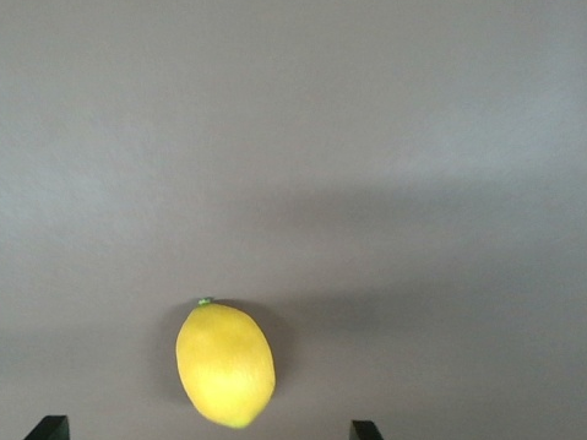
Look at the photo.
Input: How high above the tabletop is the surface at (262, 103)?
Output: 0.0 in
